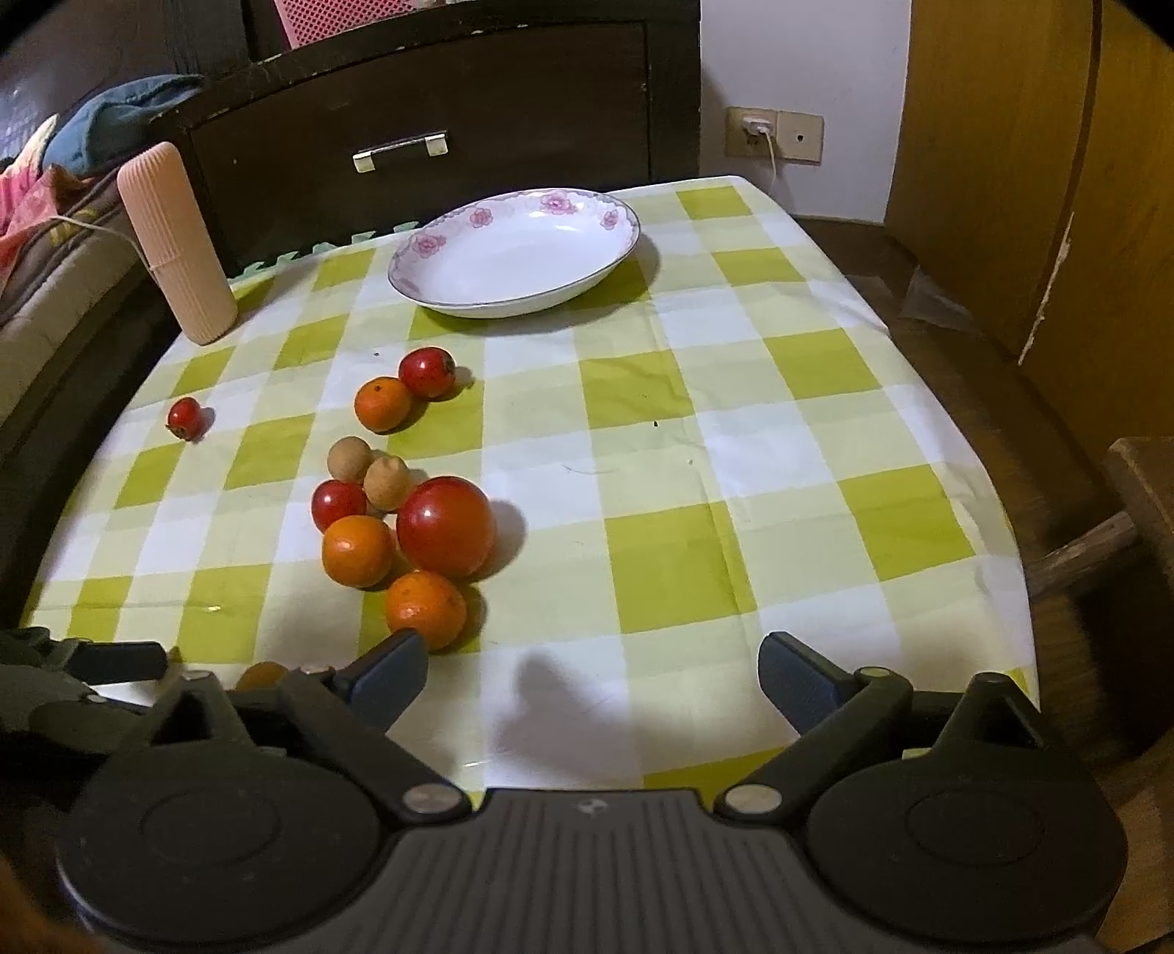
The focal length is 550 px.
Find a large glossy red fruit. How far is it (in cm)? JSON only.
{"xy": [446, 518], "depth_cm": 20.9}
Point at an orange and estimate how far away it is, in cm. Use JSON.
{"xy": [425, 604], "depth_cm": 19.7}
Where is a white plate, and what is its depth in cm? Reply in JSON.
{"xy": [515, 253], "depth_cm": 38.8}
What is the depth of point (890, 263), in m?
0.834
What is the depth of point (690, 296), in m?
0.342
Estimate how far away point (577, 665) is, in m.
0.203
